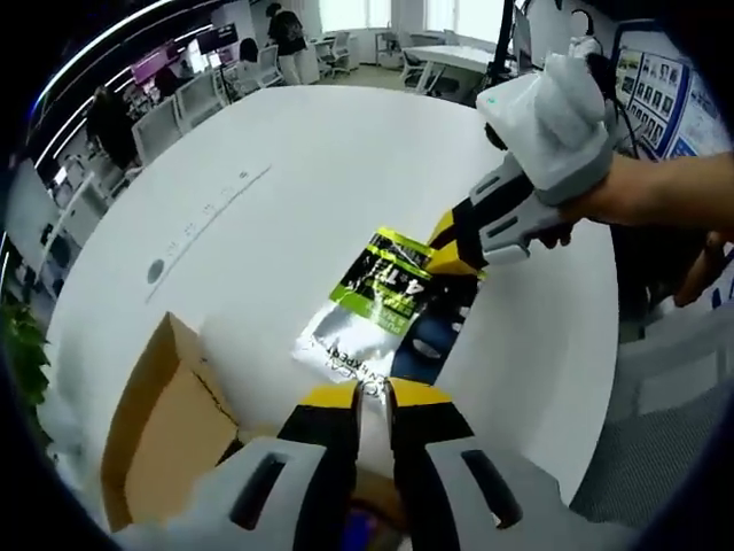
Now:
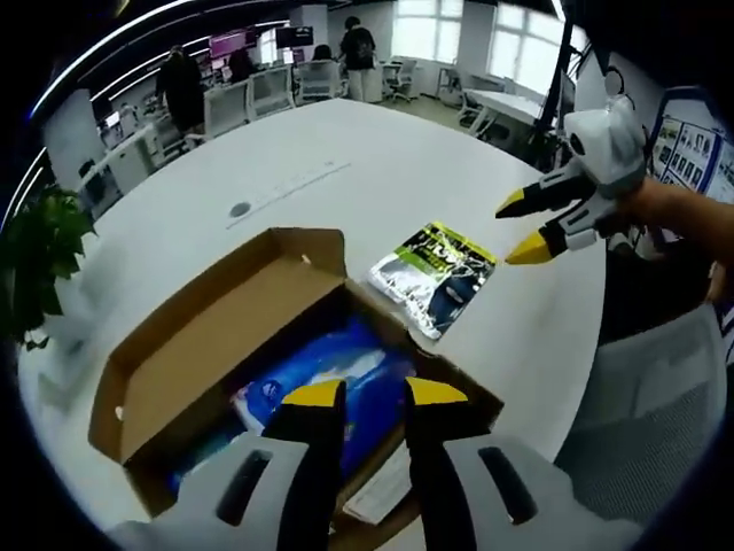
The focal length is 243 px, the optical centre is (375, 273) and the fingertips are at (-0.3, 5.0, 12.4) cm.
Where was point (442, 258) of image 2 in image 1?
[400, 291]
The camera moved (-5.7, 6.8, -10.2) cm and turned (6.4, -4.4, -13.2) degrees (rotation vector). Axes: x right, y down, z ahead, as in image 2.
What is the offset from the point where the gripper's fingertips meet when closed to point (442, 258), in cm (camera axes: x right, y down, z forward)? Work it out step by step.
Match in image 1: (400, 291)
Lens distortion: small
Corrected for the turn = (400, 291) rotated by (-6.4, 4.4, 13.2) degrees = (411, 326)
Shift in y = 326 − 258 = 68 px
Pixels from centre = 326 − 273 = 53 px
Depth = (focal length × move down − pixels from centre × move ahead) ÷ shift = (243 × 6.8 − 53 × (-10.2)) ÷ 68 = (1652.4 − (-540.6)) ÷ 68 = 2193 ÷ 68 = 32.2 cm
Right of the camera = (x − centre x) × depth ÷ focal length = (442 − 375) × 32.2 ÷ 243 = 8.9 cm
Down from the camera = (y − centre y) × depth ÷ focal length = (258 − 273) × 32.2 ÷ 243 = -2.0 cm
Offset = (right, down, depth) − fingertips = (8.9, -2.0, 32.2) − (-0.3, 5.0, 12.4) = (9.2, -7.0, 19.8) cm
Between the fingers? no
